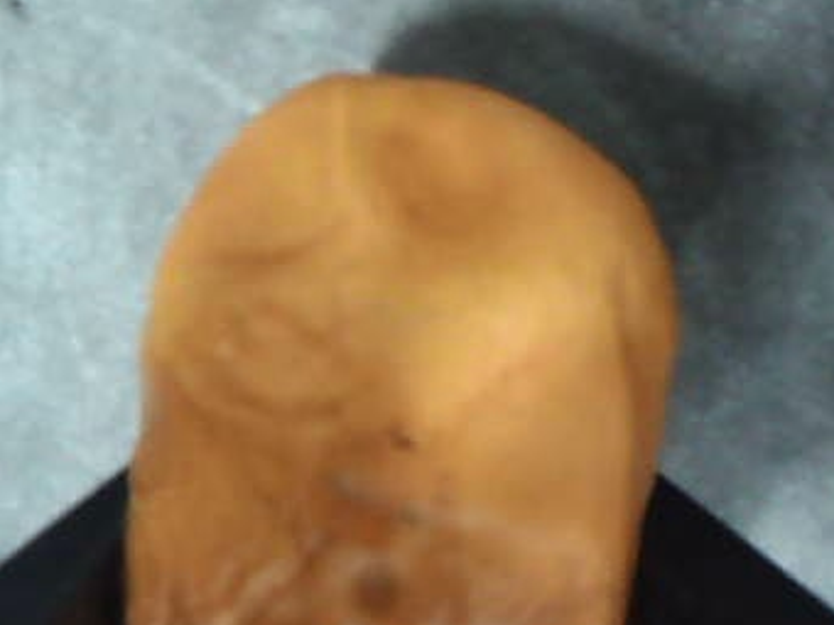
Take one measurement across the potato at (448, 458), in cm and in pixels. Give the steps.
Physical span ≈ 4.4 cm
Opposite edges: (141, 435), (654, 474)
Span in the image = sqrt((654 - 141)^2 + (474 - 435)^2) = 514 px
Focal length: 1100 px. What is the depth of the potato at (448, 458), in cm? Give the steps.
Distance = focal length * physical span / span in the image = 1100 * 4.4 / 514 = 9.4 cm
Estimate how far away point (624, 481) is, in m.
0.091
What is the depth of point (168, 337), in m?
0.098
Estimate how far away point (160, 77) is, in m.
0.137
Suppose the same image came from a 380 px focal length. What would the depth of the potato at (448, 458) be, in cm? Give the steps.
Distance = focal length * physical span / span in the image = 380 * 4.4 / 514 = 3.3 cm
